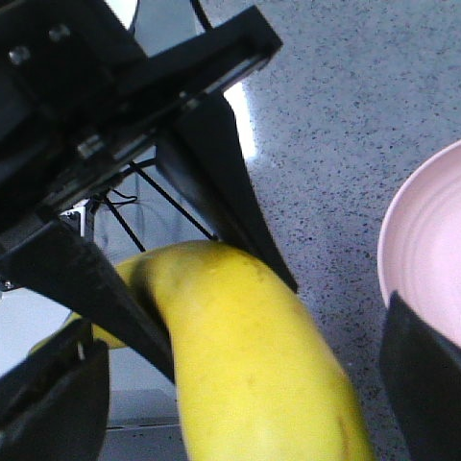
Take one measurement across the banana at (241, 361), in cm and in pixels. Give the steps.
Actual size ≈ 3.6 cm
Edges: (176, 387), (319, 332)
Apparent size = √((319 - 176)² + (387 - 332)²) = 153 px
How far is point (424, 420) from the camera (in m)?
0.092
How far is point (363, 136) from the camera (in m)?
0.373
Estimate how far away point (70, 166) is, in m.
0.142
